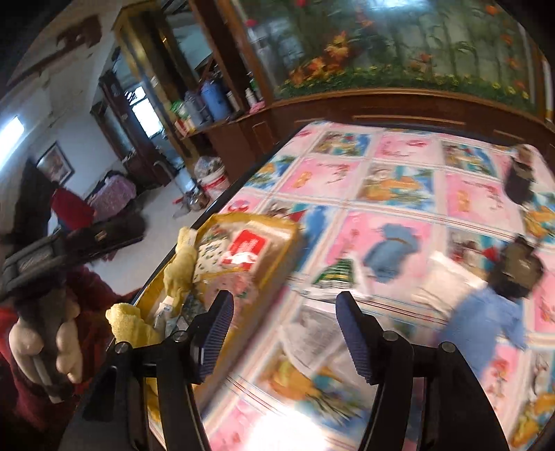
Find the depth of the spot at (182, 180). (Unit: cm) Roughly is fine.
285 cm
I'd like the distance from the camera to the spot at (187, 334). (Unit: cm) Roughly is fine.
8 cm
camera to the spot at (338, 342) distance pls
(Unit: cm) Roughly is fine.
19 cm
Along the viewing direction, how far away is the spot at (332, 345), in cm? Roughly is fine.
19 cm
